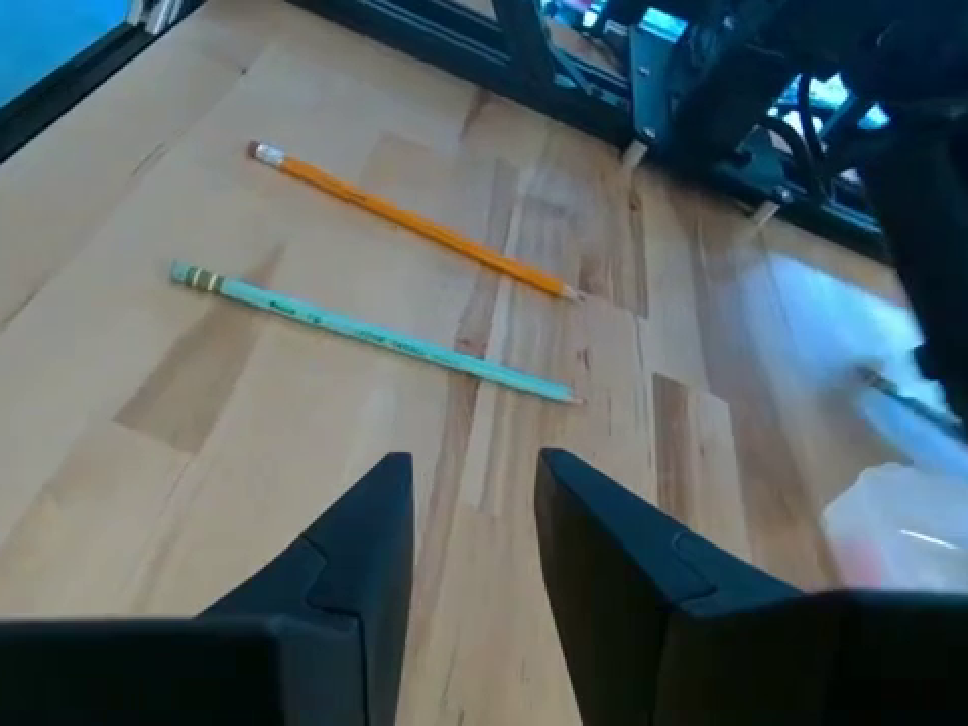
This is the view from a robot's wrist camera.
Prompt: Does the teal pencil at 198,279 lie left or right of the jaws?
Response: left

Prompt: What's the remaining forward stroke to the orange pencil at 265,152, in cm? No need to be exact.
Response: around 25 centimeters

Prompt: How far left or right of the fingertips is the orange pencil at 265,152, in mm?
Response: 83 millimeters to the left

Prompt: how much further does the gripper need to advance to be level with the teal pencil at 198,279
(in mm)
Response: around 165 millimeters

